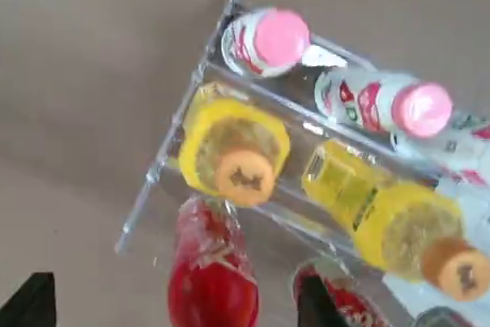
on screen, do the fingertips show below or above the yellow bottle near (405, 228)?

below

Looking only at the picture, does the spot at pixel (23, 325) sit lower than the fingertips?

yes

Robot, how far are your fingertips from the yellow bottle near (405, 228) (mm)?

163 mm

